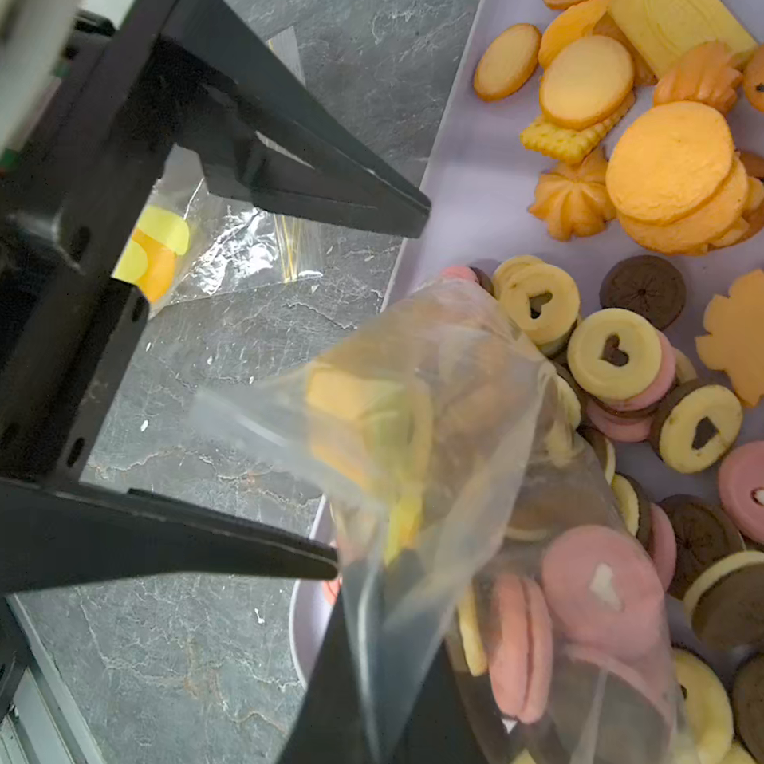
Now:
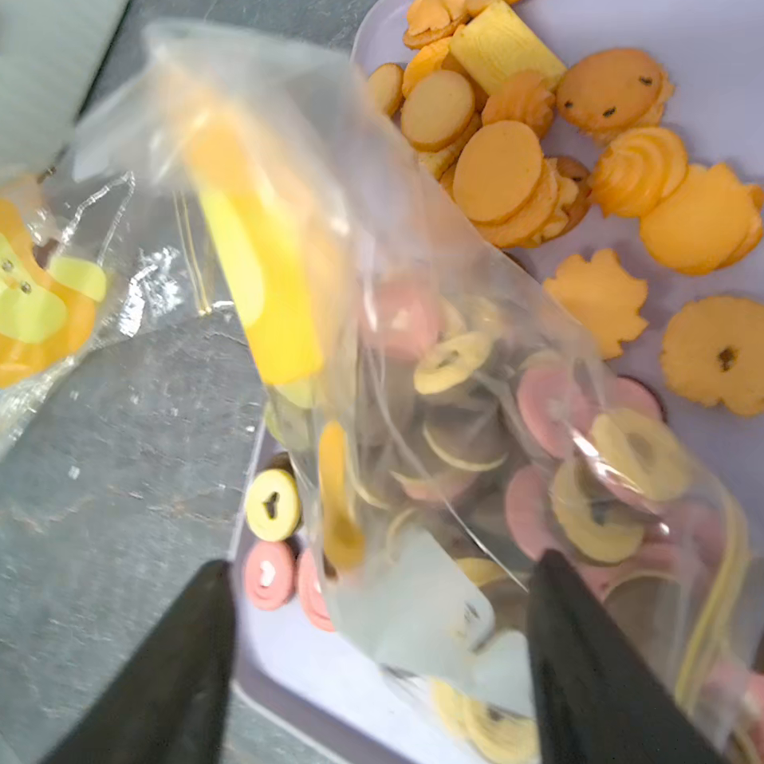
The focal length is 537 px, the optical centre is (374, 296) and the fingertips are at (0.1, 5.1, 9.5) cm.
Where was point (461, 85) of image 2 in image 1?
[618, 55]
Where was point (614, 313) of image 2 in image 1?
out of view
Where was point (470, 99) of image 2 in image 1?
[628, 72]
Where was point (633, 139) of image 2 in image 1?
out of view
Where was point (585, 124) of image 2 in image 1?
out of view
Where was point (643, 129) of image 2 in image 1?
out of view
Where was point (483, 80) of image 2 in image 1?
[648, 51]
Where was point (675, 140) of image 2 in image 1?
out of view
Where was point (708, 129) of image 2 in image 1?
out of view
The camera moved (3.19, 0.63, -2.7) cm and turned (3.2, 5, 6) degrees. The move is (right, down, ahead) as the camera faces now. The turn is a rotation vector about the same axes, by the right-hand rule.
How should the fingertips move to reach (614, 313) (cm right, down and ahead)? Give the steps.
In image 1: out of view, so can't triangulate
Depth by eye ~ 21.1 cm
Right of the camera = (x - centre x) * depth / focal length = (614 - 374) * 21.1 / 537 = 9.4 cm
Down from the camera = (y - centre y) * depth / focal length = (313 - 296) * 21.1 / 537 = 0.7 cm
From the fingertips = (right, down, depth) - fingertips = (9.4, 0.7, 21.1) - (0.1, 5.1, 9.5) = (9.3, -4.4, 11.6) cm
If I closed now, would that point be between the fingertips? no
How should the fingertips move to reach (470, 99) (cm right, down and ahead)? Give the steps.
In image 1: (628, 72)
Lens distortion: small
Corrected for the turn = (628, 72) rotated by (-3.2, -5, -6) degrees = (547, 92)
Shift in x = 547 - 470 = 77 px
Pixels from centre = 547 - 374 = 173 px
Depth = (focal length * move right - pixels from centre * move ahead) / shift = (537 * 3.19 - 173 * (-2.7)) / 77 = (1713.03 - (-467.1)) / 77 = 2180.13 / 77 = 28.3 cm
Right of the camera ~ 5.0 cm
Down from the camera ~ -9.7 cm
From the fingertips = (right, down, depth) - fingertips = (5.0, -9.7, 28.3) - (0.1, 5.1, 9.5) = (4.9, -14.8, 18.8) cm
If I closed now, would that point be between the fingertips? no
